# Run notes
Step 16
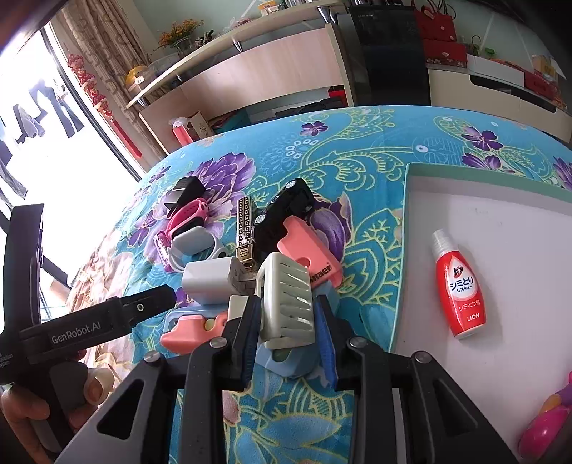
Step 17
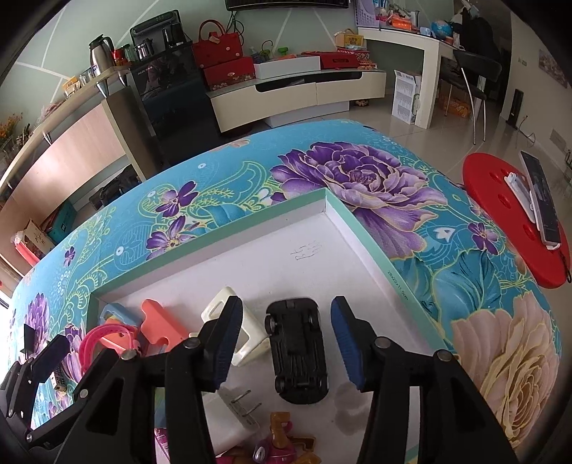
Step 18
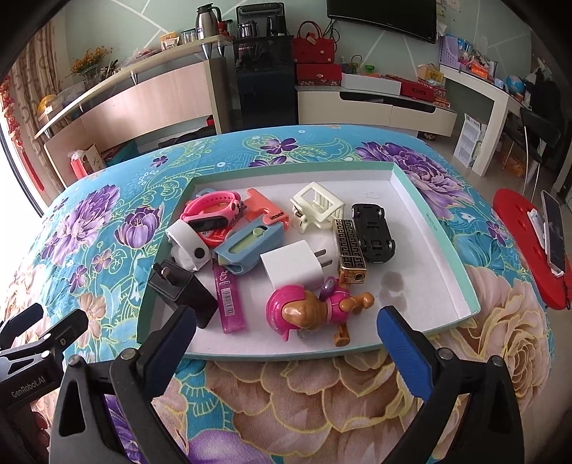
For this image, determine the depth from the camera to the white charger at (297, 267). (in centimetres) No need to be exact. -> 17 cm
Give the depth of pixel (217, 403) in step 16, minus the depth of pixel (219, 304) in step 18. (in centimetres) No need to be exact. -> -13 cm
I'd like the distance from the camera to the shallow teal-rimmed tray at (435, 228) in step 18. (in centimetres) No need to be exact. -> 20 cm
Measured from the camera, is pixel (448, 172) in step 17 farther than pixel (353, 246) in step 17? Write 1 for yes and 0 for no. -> 1
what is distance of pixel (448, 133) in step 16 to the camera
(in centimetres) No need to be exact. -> 20 cm
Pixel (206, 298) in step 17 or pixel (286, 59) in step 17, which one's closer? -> Pixel (206, 298) in step 17
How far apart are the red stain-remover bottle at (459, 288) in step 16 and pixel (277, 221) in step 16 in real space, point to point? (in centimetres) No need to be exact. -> 14 cm
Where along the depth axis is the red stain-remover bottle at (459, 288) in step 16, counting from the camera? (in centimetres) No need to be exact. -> 10 cm
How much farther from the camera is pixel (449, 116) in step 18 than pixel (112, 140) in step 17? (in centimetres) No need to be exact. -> 24 cm
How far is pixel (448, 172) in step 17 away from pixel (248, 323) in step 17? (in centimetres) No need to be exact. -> 132 cm
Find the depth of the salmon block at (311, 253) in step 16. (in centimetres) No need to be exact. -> 15 cm
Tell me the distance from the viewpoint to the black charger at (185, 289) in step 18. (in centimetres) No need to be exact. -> 14 cm
